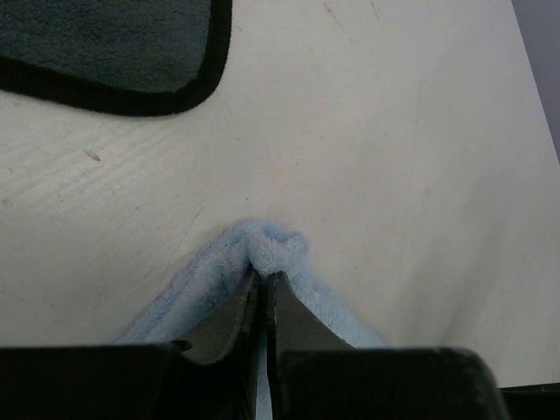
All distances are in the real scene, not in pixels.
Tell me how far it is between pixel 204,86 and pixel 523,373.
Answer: Best guess: 368 millimetres.
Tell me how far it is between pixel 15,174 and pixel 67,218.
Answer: Best guess: 20 millimetres.
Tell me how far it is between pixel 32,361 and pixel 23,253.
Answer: Best guess: 102 millimetres.
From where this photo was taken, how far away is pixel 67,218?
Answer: It's 123 millimetres away.
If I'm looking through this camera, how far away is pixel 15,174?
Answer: Roughly 115 millimetres.
